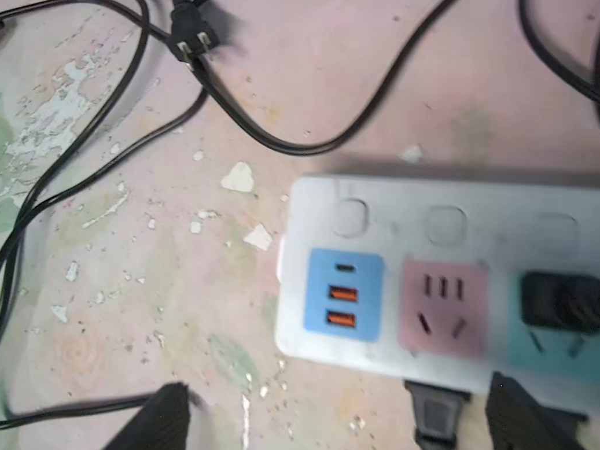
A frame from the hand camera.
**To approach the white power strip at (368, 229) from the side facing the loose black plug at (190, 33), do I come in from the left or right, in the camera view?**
left

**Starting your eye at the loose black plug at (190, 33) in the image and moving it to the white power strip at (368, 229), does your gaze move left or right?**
right

